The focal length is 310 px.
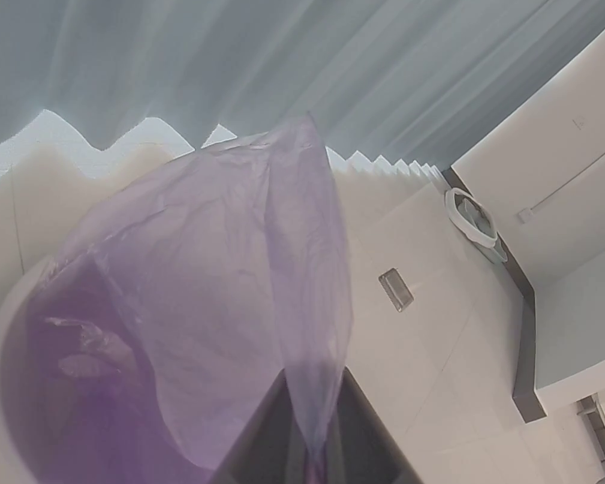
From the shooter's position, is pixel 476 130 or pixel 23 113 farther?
pixel 476 130

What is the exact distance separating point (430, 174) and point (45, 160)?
181.3 cm

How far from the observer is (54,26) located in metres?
0.289

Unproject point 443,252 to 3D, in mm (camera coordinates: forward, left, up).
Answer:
(1252, -594, -55)

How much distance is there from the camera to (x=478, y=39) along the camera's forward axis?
736 millimetres

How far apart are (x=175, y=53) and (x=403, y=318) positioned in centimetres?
82.4

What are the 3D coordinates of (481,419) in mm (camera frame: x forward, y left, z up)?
(797, -529, -545)

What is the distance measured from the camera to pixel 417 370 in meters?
0.754

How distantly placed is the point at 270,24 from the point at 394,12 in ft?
0.949

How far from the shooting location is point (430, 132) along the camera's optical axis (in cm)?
118.9

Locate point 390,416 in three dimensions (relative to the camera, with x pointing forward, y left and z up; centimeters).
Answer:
(61.1, -18.4, -37.4)

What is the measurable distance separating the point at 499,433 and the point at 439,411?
34.7 centimetres

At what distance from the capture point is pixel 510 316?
1368mm

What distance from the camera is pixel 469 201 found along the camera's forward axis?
175.2cm

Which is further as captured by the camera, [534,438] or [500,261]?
[500,261]

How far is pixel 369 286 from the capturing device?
0.822m

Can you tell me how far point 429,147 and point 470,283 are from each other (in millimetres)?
655

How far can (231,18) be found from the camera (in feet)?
1.398

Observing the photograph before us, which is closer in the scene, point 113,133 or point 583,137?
point 113,133

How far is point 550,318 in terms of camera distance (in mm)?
1319

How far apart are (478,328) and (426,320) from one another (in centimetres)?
36.2

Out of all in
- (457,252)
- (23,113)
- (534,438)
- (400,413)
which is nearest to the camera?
(23,113)

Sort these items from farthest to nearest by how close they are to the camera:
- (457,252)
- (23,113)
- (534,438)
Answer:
(457,252) > (534,438) > (23,113)
